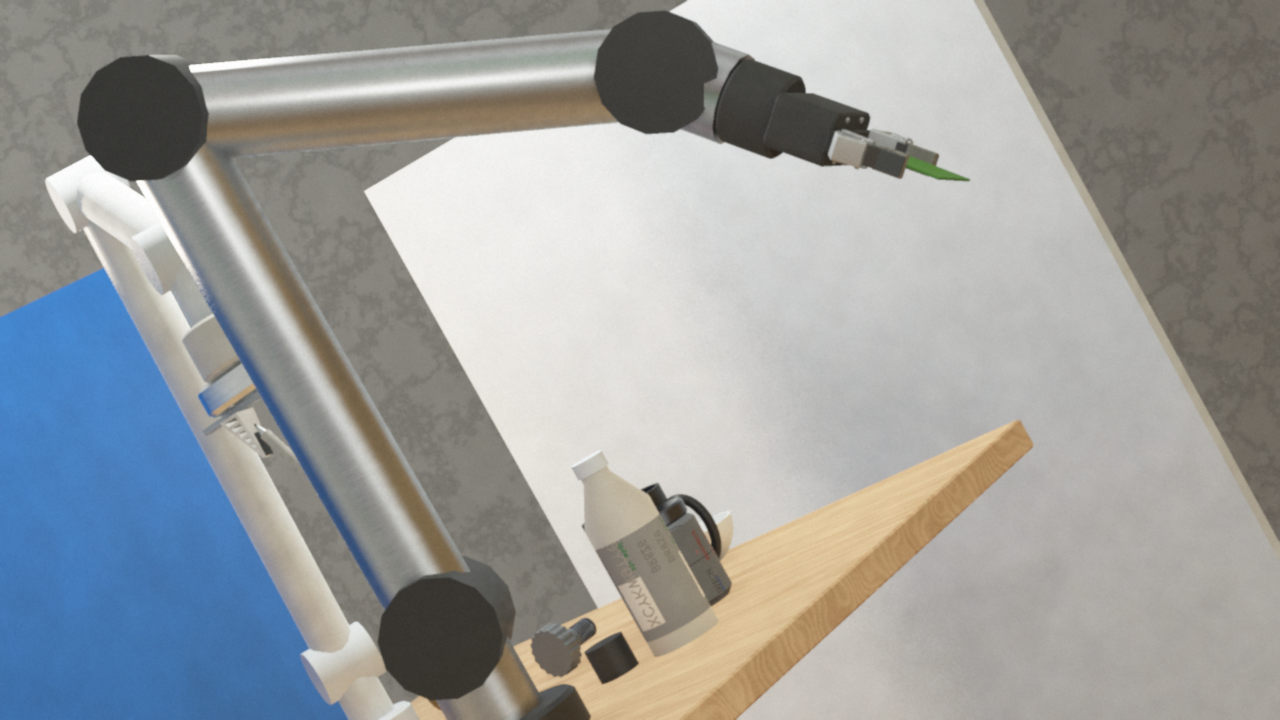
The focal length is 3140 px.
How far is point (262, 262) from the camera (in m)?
2.50
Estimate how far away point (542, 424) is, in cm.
355.8
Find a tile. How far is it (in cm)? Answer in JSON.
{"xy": [933, 170], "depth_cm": 248.0}
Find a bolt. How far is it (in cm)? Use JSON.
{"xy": [561, 646], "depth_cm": 286.3}
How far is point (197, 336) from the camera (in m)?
2.68
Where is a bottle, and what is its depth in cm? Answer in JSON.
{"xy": [642, 559], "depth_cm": 266.8}
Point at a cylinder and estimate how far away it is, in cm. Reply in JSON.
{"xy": [611, 657], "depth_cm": 269.5}
